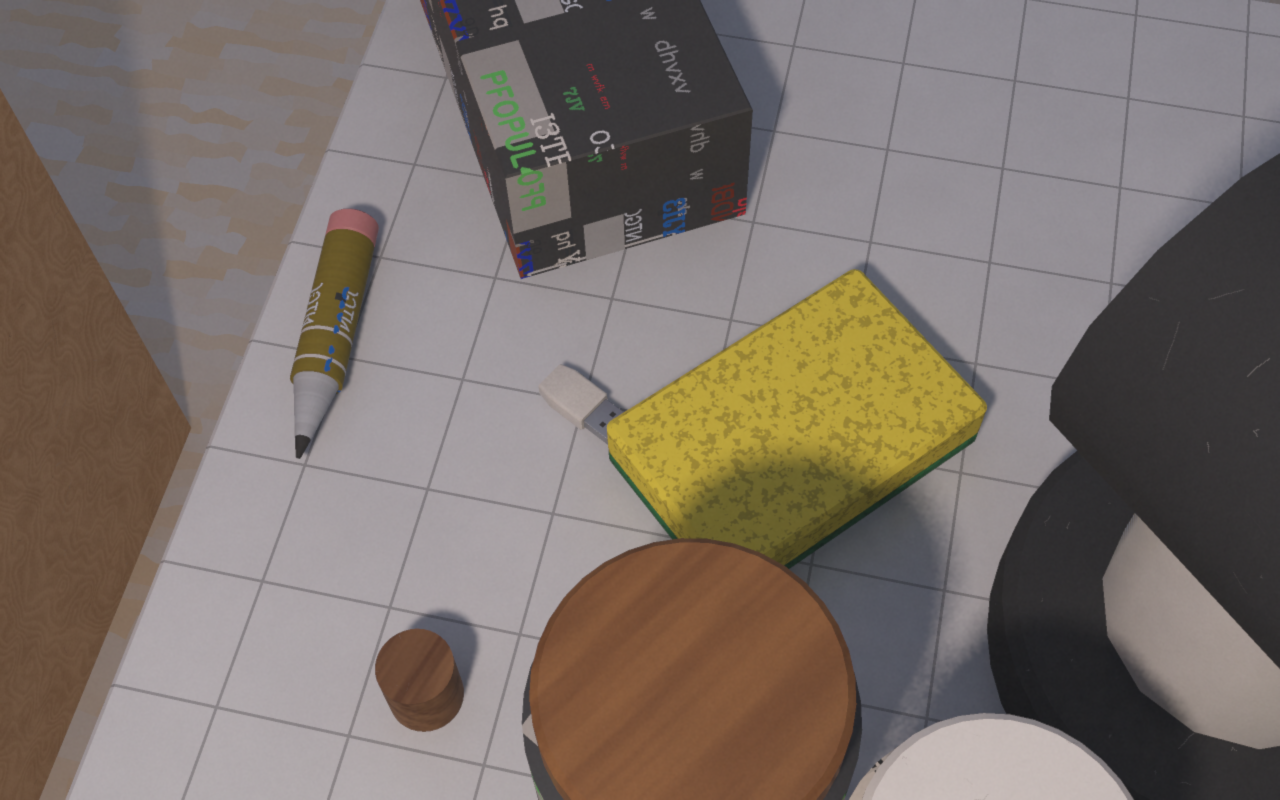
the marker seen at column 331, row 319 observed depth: 562 millimetres
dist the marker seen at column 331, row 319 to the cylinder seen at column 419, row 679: 144 millimetres
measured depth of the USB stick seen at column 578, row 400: 555 millimetres
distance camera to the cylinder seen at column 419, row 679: 485 millimetres
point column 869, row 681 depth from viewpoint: 512 millimetres
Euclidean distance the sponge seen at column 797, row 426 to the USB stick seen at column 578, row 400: 79 millimetres
